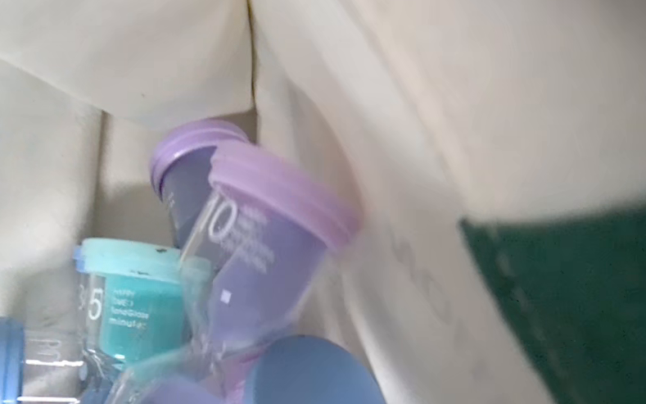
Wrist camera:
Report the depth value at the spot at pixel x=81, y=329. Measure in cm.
19.2
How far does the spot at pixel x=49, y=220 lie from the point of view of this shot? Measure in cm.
21.1
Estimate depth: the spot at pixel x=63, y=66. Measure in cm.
12.0
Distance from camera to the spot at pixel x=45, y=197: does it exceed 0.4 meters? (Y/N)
N
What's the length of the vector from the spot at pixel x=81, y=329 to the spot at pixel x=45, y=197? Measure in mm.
54
